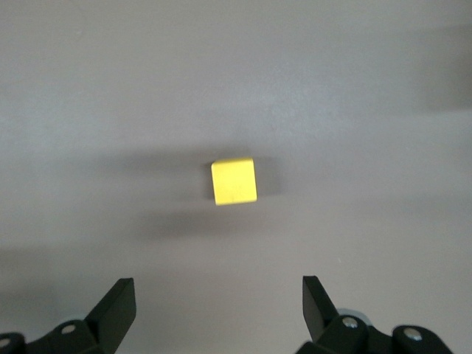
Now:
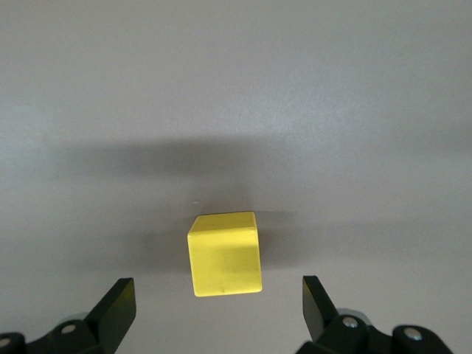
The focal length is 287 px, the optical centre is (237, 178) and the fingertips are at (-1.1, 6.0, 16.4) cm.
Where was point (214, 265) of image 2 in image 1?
[227, 184]
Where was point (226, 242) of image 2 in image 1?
[235, 169]
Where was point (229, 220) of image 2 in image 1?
[236, 159]
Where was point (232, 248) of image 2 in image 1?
[238, 173]
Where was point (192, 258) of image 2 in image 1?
[214, 179]
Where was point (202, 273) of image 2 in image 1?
[220, 189]
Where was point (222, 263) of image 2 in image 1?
[232, 182]
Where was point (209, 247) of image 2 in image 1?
[224, 172]
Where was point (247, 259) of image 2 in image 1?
[247, 180]
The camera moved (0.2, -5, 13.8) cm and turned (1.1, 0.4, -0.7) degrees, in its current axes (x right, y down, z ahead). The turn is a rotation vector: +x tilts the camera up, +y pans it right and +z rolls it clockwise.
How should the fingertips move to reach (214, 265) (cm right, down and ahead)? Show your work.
Same point in image 1: (227, 184)
Lens distortion: small
With the camera's turn undone = (227, 184) rotated by (-1.1, -0.4, 0.7) degrees = (225, 189)
Disparity in y = 189 - 265 = -76 px
Pixels from centre = 189 - 178 = 11 px
Depth = (focal length · move down - pixels from centre · move ahead) / disparity = (287 · (-5) - 11 · 13.8) / (-76) = (-1435 - 151.8) / (-76) = -1586.8 / (-76) = 20.9 cm
Right of the camera = (x - centre x) · depth / focal length = (214 - 237) · 20.9 / 287 = -1.7 cm
Down from the camera = (y - centre y) · depth / focal length = (265 - 178) · 20.9 / 287 = 6.3 cm
Offset = (right, down, depth) - fingertips = (-1.7, 6.3, 20.9) - (-1.1, 6.0, 16.4) = (-0.6, 0.3, 4.5) cm
Between the fingers? no
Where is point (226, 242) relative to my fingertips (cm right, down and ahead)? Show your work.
Same point in image 1: (235, 169)
Lens distortion: small
With the camera's turn undone = (235, 169) rotated by (-1.1, -0.4, 0.7) degrees = (233, 174)
Disparity in y = 174 - 242 = -68 px
Pixels from centre = 174 - 178 = -4 px
Depth = (focal length · move down - pixels from centre · move ahead) / disparity = (287 · (-5) - (-4) · 13.8) / (-68) = (-1435 - (-55.2)) / (-68) = -1379.8 / (-68) = 20.3 cm
Right of the camera = (x - centre x) · depth / focal length = (226 - 237) · 20.3 / 287 = -0.8 cm
Down from the camera = (y - centre y) · depth / focal length = (242 - 178) · 20.3 / 287 = 4.5 cm
Offset = (right, down, depth) - fingertips = (-0.8, 4.5, 20.3) - (-1.1, 6.0, 16.4) = (0.3, -1.5, 3.9) cm
Between the fingers? no
